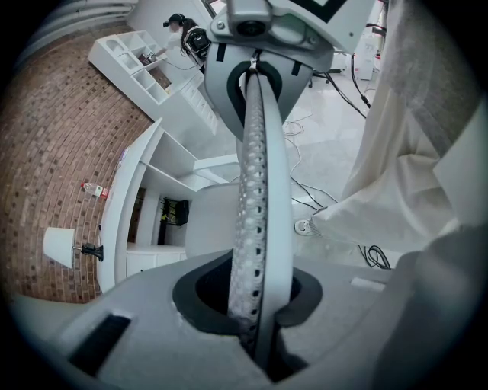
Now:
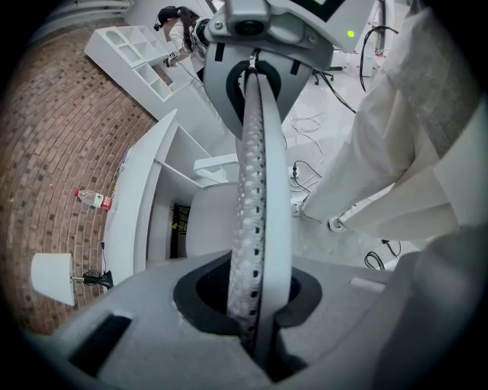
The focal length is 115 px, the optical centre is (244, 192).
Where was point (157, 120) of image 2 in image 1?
[153, 121]
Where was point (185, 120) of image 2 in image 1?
[179, 122]
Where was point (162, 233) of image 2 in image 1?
[150, 221]
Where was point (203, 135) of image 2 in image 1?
[196, 135]
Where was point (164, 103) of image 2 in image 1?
[159, 107]
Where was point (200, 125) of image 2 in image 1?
[192, 126]
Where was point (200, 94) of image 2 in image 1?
[191, 99]
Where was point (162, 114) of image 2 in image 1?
[158, 116]
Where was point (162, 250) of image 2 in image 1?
[149, 236]
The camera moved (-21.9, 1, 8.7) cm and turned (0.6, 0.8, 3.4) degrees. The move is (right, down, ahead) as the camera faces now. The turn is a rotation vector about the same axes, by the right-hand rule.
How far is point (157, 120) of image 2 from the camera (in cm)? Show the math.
Same point in image 1: (153, 121)
Lens distortion: too large to triangulate
Estimated depth ≈ 109.4 cm
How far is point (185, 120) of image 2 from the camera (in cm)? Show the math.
Same point in image 1: (179, 122)
Lens distortion: too large to triangulate
Estimated depth ≈ 116.1 cm
